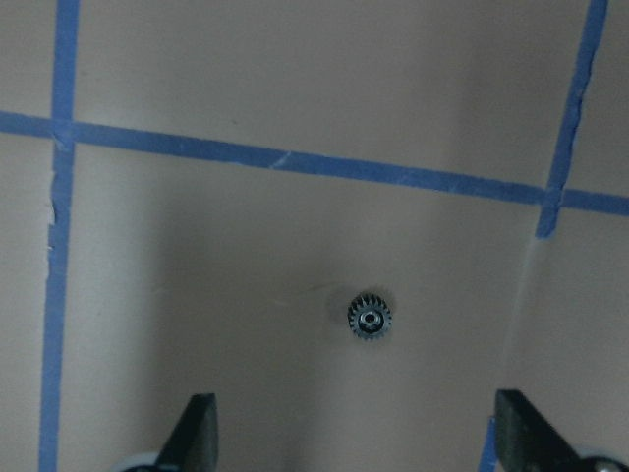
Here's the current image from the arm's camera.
Question: how far is the small black bearing gear off the gripper centerline, left or right (millimetres)? Leave out the unit. Count right as positive.
Answer: +15

Question: how far away is the small black bearing gear from the camera in this shot
Use millimetres. Leave out the unit.
Answer: 239

